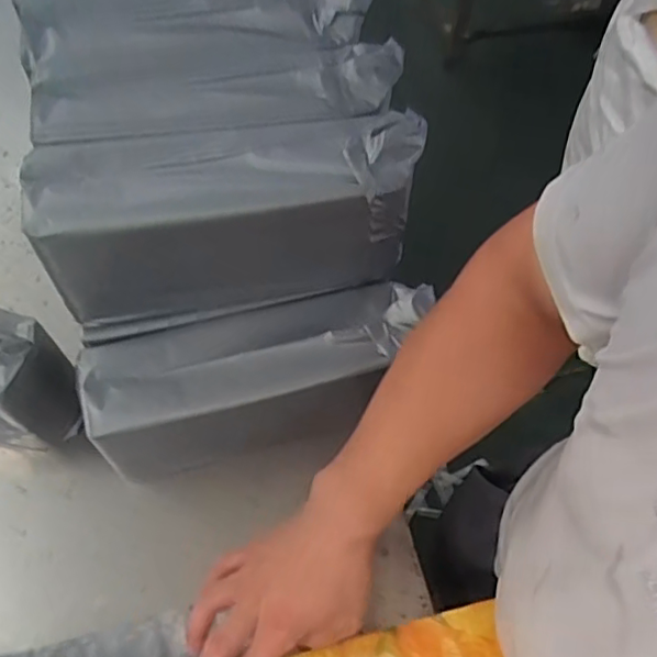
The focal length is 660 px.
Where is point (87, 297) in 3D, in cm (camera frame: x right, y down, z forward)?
(-20.8, -2.7, 56.8)

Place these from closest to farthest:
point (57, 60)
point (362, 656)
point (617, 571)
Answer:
1. point (617, 571)
2. point (362, 656)
3. point (57, 60)

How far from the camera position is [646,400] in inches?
10.47

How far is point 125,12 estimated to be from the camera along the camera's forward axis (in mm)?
625

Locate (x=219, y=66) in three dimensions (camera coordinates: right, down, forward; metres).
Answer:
(-0.096, -0.230, 0.578)

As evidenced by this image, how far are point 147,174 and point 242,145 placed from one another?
79mm

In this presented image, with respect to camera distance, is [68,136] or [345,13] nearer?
[68,136]

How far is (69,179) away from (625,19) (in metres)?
1.578

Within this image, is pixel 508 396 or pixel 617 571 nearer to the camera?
pixel 617 571

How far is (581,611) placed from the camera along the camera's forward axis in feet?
1.035

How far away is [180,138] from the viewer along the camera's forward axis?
53.8 cm

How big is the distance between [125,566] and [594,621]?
462 millimetres

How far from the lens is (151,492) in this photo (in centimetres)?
66.5

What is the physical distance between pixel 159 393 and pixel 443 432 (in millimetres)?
249

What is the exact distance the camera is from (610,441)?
0.289 m

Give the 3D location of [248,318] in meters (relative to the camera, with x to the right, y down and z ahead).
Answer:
(-0.074, -0.010, 0.612)

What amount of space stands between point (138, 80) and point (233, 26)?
0.104 m

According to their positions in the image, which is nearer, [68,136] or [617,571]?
[617,571]

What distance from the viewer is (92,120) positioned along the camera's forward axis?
0.553m

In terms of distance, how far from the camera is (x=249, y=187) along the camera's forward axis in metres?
0.521

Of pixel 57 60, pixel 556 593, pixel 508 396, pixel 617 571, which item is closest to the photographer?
pixel 617 571

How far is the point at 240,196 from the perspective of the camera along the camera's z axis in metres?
0.517

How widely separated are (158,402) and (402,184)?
27.7cm
